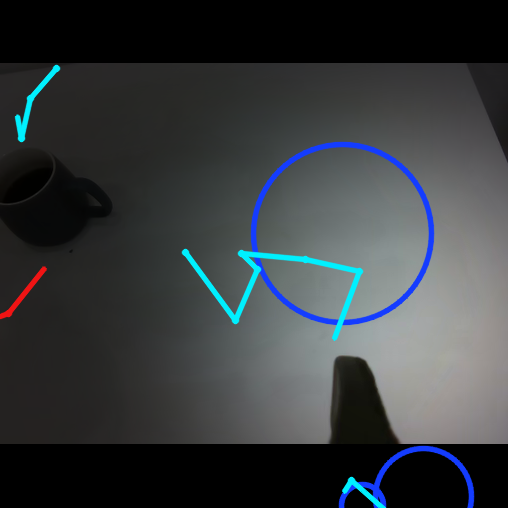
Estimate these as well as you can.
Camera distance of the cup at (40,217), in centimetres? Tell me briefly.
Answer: Somewhere near 51.8cm.
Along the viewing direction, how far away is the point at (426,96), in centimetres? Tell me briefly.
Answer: 64.1cm.
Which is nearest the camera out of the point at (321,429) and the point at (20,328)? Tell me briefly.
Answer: The point at (321,429), I think.
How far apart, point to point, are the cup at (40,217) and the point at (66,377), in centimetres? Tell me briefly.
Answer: Close to 17.0cm.
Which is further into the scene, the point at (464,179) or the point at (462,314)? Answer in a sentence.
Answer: The point at (464,179) is farther.
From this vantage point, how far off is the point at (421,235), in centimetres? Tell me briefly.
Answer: Somewhere near 53.8cm.
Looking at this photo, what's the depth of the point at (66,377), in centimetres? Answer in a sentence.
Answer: It's 49.2cm away.
